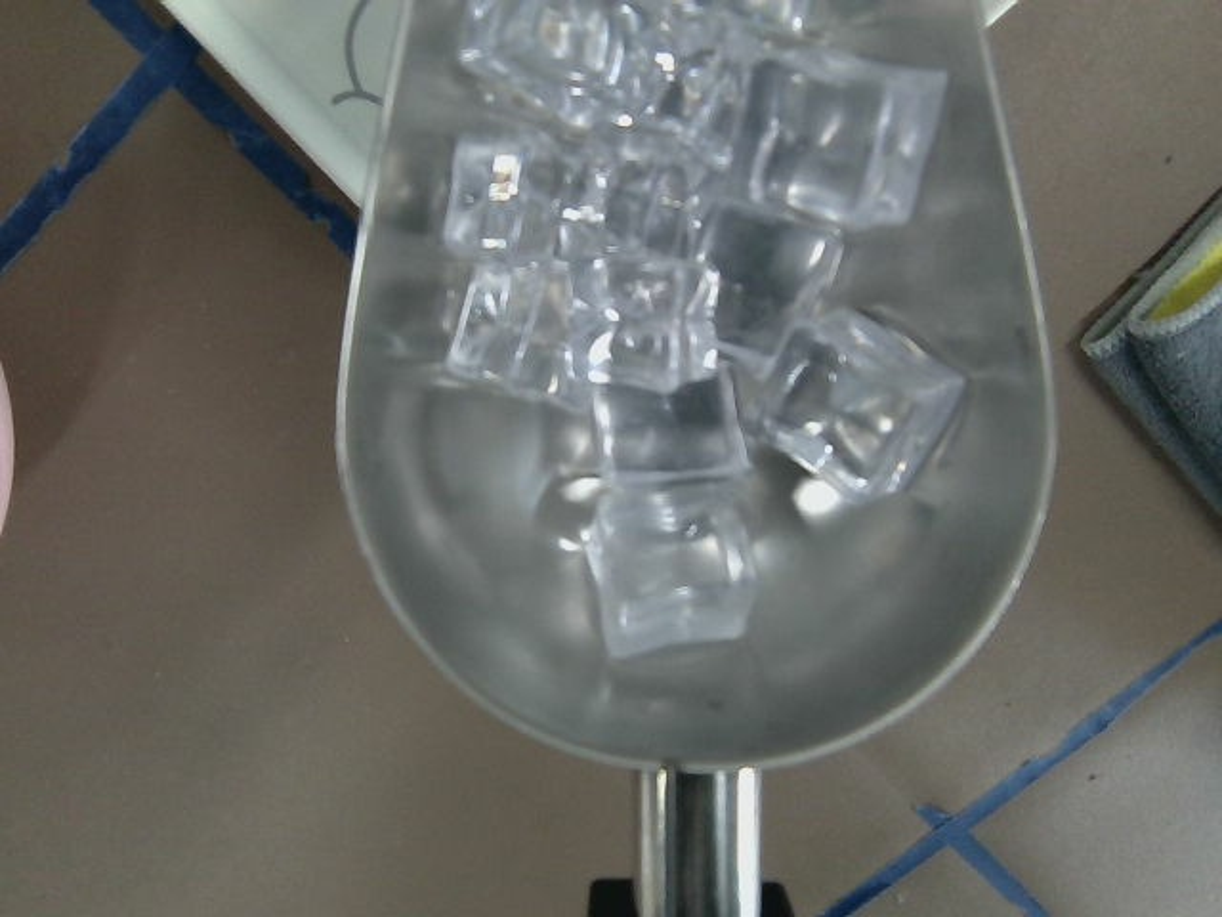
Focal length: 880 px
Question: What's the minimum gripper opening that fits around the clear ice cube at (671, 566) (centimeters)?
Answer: around 2.3 cm

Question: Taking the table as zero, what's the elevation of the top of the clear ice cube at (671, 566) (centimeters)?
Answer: around 17.6 cm

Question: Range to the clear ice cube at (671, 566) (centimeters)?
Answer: around 12.8 cm

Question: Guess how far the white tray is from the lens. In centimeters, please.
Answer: around 25.5 cm

